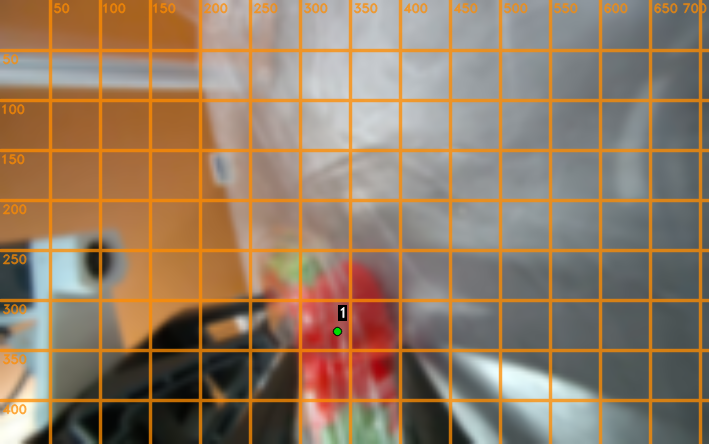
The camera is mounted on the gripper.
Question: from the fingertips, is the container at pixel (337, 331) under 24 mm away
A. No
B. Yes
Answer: B

